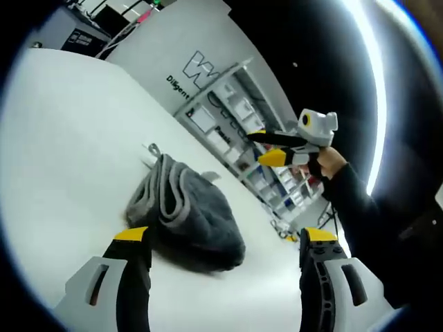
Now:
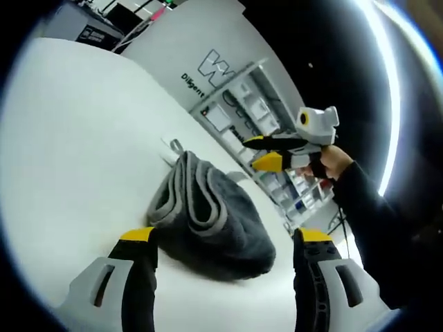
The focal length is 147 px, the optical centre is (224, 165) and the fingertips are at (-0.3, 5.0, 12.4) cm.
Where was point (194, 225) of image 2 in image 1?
[163, 218]
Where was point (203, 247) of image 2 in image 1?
[173, 237]
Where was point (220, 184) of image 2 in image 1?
[193, 183]
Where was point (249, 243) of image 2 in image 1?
[214, 235]
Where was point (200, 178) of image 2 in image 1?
[173, 177]
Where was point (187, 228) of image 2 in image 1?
[158, 221]
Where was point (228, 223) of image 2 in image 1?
[190, 215]
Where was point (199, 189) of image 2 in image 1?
[169, 187]
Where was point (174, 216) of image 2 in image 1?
[147, 209]
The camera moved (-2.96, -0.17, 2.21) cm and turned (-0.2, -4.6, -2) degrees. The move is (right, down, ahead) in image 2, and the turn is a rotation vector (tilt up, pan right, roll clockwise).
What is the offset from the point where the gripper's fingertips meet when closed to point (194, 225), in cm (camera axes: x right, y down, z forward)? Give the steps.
Match in image 1: (163, 218)
Lens distortion: too large to triangulate
Depth ≈ 13.3 cm
Right of the camera ≈ -2.9 cm
Down from the camera ≈ 5.8 cm
From the fingertips = (right, down, depth) - fingertips = (-2.9, 5.8, 13.3) - (-0.3, 5.0, 12.4) = (-2.6, 0.8, 0.9) cm
Between the fingers? maybe
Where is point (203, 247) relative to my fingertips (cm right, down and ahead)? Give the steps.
Match in image 1: (173, 237)
Lens distortion: too large to triangulate
Depth ≈ 13.3 cm
Right of the camera ≈ -2.1 cm
Down from the camera ≈ 8.4 cm
From the fingertips = (right, down, depth) - fingertips = (-2.1, 8.4, 13.3) - (-0.3, 5.0, 12.4) = (-1.8, 3.4, 0.9) cm
Between the fingers? no
